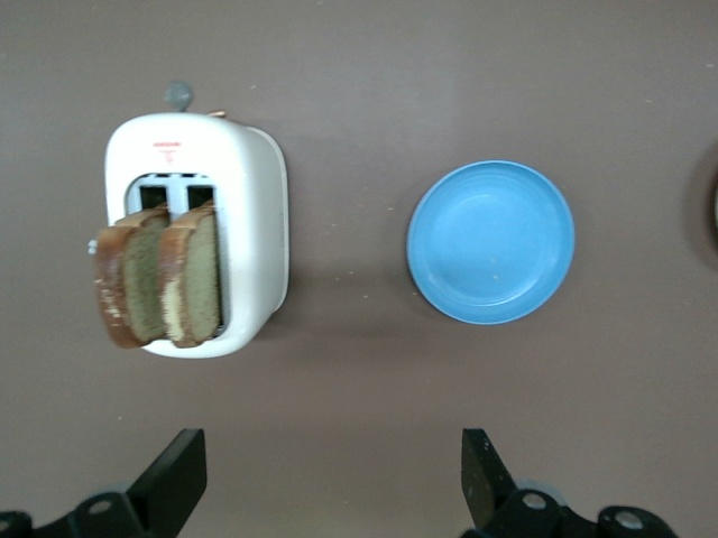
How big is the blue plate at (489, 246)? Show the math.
Physical span ≈ 19.8 cm
Edges: (407, 242), (573, 242)
Span in pixels = 573 - 407 = 166 px
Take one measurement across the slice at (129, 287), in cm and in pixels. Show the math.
Physical span ≈ 10.5 cm
Edges: (127, 347), (132, 215)
Span in pixels = √((132 - 127)² + (347 - 215)²) = 132 px
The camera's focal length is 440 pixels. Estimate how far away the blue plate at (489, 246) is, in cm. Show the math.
Distance from the camera = focal length · physical span / span in pixels = 440 · 19.8 / 166 = 52.5 cm
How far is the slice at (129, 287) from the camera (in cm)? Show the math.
Distance from the camera = focal length · physical span / span in pixels = 440 · 10.5 / 132 = 35.0 cm
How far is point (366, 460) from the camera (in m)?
0.61
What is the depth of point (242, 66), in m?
0.50
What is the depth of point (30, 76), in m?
0.50
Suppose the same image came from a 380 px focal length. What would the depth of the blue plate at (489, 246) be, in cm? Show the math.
Distance from the camera = focal length · physical span / span in pixels = 380 · 19.8 / 166 = 45.3 cm
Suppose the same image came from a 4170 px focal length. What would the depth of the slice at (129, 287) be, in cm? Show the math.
Distance from the camera = focal length · physical span / span in pixels = 4170 · 10.5 / 132 = 331.7 cm
